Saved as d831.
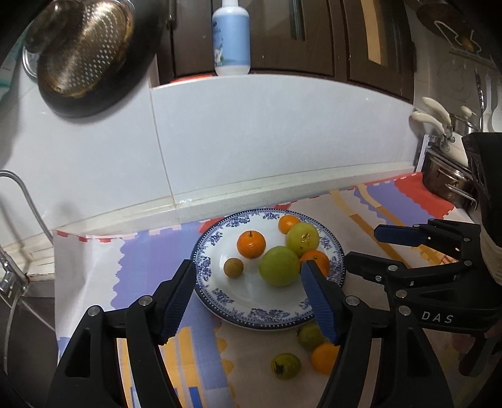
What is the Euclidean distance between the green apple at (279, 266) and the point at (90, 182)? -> 33.8 cm
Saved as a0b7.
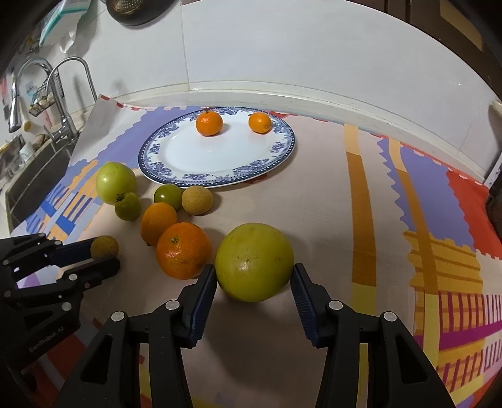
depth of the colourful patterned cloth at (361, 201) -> 19.0 cm
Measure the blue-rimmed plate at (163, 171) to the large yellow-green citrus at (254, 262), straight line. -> 16.7 cm
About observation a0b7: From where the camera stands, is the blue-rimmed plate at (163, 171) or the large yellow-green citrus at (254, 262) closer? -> The large yellow-green citrus
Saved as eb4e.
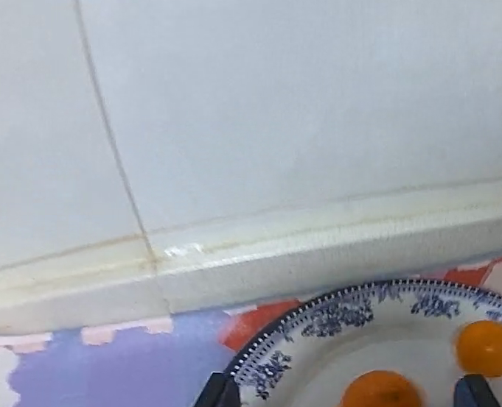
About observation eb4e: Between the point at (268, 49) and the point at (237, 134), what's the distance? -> 4.8 cm
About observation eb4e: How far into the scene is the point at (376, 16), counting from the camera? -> 20.2 cm
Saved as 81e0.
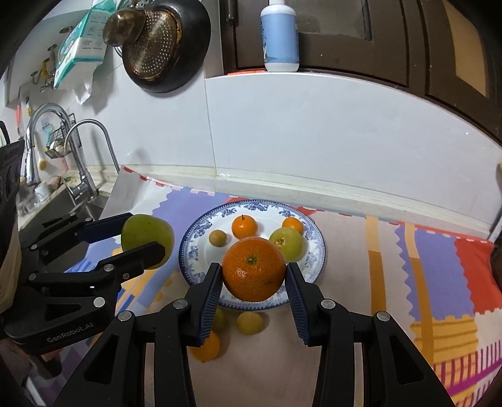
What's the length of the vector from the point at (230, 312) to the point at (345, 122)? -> 32.1 cm
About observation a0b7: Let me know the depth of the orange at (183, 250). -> 12.0 cm
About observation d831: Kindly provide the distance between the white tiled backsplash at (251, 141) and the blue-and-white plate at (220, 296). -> 24.3 cm
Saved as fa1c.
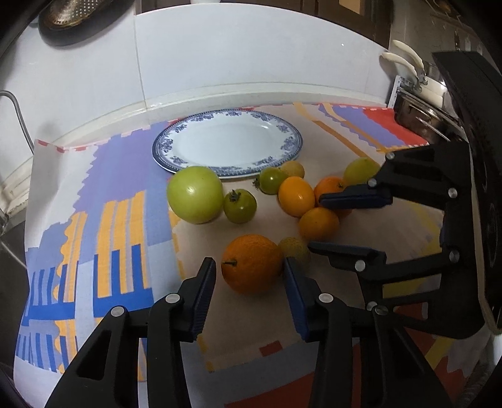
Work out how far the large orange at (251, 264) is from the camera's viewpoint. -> 10.9 cm
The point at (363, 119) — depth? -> 40.2 cm
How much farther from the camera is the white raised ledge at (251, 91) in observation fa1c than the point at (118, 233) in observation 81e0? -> 19.7 cm
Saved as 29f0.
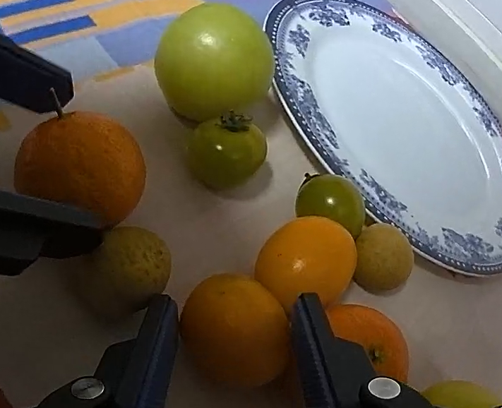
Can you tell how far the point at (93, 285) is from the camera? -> 11.8 cm
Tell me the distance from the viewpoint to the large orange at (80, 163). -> 11.1 cm
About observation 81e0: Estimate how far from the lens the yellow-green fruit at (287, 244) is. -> 24.4 cm
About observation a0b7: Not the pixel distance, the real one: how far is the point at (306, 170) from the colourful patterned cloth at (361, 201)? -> 7.4 cm
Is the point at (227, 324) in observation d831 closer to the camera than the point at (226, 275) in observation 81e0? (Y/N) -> N
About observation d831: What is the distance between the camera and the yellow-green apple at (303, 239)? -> 24.7 cm
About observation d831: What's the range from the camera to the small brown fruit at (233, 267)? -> 24.2 cm
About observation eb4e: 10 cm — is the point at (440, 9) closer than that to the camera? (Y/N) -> N
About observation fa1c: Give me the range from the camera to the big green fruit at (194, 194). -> 14.3 cm
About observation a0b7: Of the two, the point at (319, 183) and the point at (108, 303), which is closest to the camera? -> The point at (108, 303)
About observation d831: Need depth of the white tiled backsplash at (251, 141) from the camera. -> 30.8 cm
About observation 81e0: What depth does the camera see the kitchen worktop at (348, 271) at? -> 24.9 cm
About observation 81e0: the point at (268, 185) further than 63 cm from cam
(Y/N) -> N
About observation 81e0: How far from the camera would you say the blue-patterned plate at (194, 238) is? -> 30.4 cm
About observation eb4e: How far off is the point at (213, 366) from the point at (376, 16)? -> 20.7 cm
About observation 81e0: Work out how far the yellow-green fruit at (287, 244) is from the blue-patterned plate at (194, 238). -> 15.2 cm
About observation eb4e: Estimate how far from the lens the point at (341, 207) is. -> 26.6 cm
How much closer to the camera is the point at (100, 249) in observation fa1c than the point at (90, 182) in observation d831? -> 10.4 cm
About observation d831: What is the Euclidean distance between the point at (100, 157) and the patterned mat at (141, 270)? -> 19.9 cm
